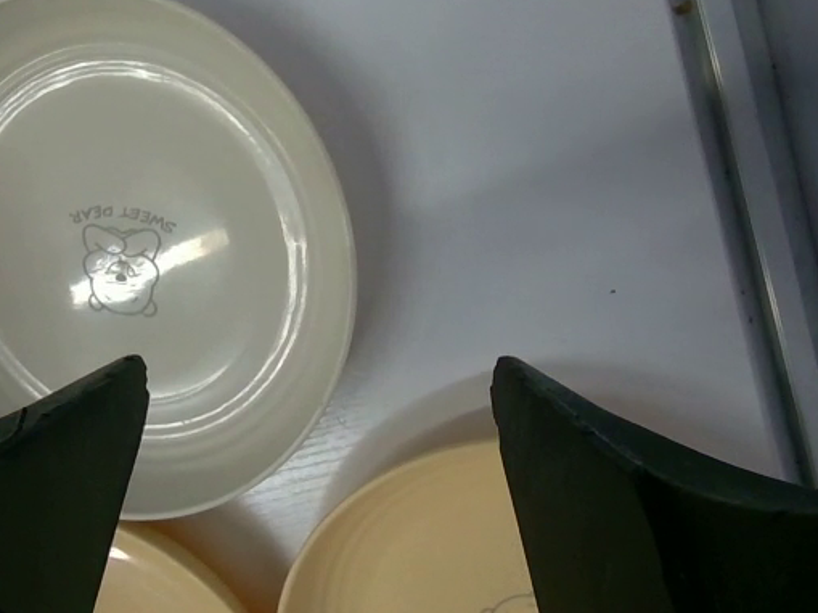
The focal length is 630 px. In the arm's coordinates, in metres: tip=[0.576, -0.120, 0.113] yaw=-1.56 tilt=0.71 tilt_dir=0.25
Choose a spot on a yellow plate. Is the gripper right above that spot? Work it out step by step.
Yellow plate: pixel (407, 588)
Where the gripper would land: (378, 294)
Offset right in the image ~ 0.014 m
Offset up in the image ~ -0.122 m
Image right, in the arm's axes = (cos(yaw), sin(yaw)) = (cos(-1.56), sin(-1.56)) = (0.011, -1.000)
Image up, in the arm's axes = (-sin(yaw), cos(yaw)) = (1.000, 0.011)
Move = offset right * image right + offset up * image up = 0.014 * (0.011, -1.000) + (-0.122) * (1.000, 0.011) = (-0.122, -0.015) m
Goal = tip + move = (0.576, -0.120) + (-0.122, -0.015) = (0.454, -0.135) m
Length of the move = sqrt((-0.122)**2 + (-0.015)**2) = 0.123 m
Lined up (within 0.02 m)? 0.123 >= 0.02, so no
